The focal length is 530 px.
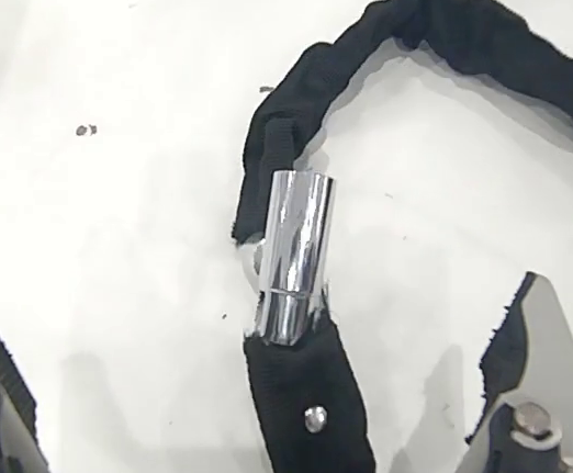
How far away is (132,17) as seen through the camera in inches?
9.69

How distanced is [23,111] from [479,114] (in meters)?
0.190

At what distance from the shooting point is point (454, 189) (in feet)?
0.630

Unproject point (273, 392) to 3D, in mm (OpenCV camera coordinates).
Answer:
(-3, 42, 142)

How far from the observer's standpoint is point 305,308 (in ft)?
0.468

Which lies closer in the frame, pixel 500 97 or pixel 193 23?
pixel 500 97

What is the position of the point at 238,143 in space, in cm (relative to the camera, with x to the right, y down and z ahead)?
(-1.9, -3.7, 20.8)

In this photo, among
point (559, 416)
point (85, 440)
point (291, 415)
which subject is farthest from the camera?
point (85, 440)

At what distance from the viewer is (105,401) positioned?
0.540 feet

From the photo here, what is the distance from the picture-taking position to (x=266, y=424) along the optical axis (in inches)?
5.62

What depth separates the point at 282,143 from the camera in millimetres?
179

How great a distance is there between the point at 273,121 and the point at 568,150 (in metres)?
0.108

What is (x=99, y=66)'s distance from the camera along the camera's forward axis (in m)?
0.233

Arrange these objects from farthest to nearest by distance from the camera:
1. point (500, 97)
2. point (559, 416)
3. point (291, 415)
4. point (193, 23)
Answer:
point (193, 23) > point (500, 97) > point (291, 415) > point (559, 416)

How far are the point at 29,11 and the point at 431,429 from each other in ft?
0.853

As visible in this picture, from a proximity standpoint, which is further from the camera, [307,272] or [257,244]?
[257,244]

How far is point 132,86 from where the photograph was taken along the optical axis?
0.226 metres

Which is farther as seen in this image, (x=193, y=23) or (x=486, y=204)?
(x=193, y=23)

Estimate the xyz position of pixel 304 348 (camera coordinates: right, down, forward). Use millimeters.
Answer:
(5, 30, 141)

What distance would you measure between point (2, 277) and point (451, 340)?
0.521 ft

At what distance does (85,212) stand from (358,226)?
10.3 cm

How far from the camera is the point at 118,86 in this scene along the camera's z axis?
0.742 ft

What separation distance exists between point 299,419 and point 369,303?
5.1 centimetres
